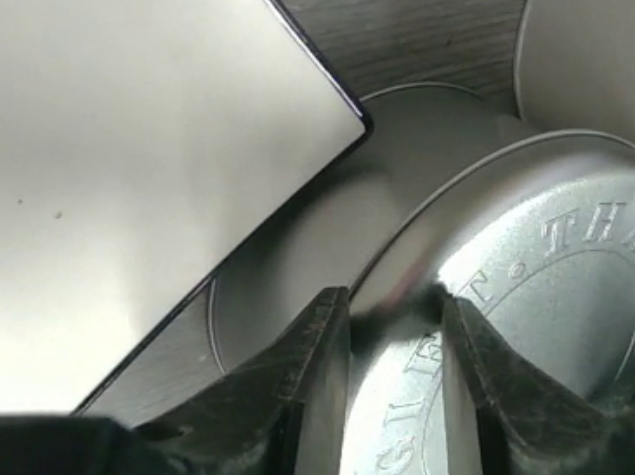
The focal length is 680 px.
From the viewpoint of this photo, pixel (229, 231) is 18.3cm away.
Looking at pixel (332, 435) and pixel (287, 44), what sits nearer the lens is pixel (332, 435).
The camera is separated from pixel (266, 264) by 18.8cm.
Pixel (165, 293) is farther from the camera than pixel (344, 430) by 4.4cm.
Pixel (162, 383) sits 21.9cm from the camera.
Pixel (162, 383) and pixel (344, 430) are 9.6cm apart.
